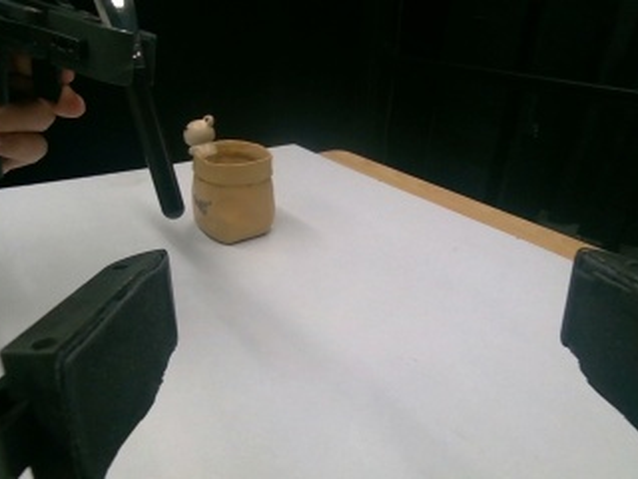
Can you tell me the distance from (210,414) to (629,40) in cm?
194.0

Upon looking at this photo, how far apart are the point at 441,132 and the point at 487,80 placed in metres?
0.406

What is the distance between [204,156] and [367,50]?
119.3 centimetres

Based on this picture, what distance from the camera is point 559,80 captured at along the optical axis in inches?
41.72

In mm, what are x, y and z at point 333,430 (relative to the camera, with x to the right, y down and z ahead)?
(8, 102, 230)

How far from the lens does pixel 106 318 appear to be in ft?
0.221

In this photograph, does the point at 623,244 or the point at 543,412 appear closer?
the point at 543,412

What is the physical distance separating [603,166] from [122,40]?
205.2 cm

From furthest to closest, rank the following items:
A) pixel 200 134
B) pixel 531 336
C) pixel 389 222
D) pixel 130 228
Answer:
pixel 389 222
pixel 130 228
pixel 200 134
pixel 531 336

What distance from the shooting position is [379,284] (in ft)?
1.178

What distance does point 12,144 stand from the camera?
10.21 inches

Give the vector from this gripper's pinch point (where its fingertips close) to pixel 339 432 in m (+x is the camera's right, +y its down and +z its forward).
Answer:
(0.000, 0.096, 0.118)

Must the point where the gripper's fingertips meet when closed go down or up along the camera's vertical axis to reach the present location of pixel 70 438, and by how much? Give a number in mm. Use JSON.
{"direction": "down", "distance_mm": 20}

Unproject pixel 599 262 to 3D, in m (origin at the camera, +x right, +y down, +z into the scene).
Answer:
(0.051, 0.004, 0.078)

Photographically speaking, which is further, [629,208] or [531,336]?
[629,208]

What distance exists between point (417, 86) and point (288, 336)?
1.469 m

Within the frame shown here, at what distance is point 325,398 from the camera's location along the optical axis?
25.0 cm

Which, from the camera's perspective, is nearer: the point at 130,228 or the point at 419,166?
the point at 130,228

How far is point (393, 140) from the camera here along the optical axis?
163.8 centimetres

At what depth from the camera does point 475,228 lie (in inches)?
18.15

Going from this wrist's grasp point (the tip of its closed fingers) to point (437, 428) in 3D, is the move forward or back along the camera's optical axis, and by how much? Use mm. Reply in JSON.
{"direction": "forward", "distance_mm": 121}

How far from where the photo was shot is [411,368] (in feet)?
0.897

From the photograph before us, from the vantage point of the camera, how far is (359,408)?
244 millimetres

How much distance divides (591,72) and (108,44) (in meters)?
1.923

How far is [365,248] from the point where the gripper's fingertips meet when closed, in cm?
30.1

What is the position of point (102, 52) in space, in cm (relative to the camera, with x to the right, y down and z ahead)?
(-9.7, -8.4, 19.6)

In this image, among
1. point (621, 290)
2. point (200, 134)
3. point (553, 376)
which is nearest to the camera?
point (621, 290)
